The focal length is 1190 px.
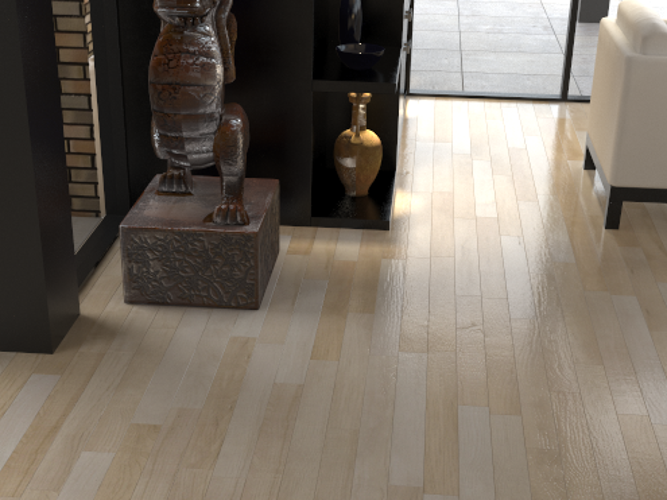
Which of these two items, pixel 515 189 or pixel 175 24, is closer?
pixel 175 24

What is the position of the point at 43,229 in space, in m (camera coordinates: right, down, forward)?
(-0.95, -0.06, 3.97)

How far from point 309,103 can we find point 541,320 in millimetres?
1442

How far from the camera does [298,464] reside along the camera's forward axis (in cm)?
340

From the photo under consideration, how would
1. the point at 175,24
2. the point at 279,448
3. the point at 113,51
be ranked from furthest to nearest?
the point at 113,51
the point at 175,24
the point at 279,448

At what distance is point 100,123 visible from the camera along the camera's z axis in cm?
509

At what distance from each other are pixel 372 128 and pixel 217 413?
2612 mm

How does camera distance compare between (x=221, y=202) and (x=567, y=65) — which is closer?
(x=221, y=202)

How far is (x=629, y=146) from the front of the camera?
208 inches

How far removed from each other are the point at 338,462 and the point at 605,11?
4895 mm

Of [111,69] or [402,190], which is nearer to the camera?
[111,69]

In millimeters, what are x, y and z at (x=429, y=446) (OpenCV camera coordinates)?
(287, 584, 3518)

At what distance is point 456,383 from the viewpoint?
3926 millimetres

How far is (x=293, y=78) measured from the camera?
203 inches

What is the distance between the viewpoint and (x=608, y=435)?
360 centimetres

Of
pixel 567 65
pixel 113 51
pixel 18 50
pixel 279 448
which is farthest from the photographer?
pixel 567 65

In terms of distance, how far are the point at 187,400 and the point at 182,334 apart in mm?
521

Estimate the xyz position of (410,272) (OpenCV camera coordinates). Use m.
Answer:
(0.31, 0.10, 4.87)

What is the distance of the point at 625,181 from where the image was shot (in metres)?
5.35

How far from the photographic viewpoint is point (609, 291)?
15.5 feet

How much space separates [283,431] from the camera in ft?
11.8

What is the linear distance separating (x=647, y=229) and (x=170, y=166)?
2.15m

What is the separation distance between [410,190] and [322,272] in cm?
120
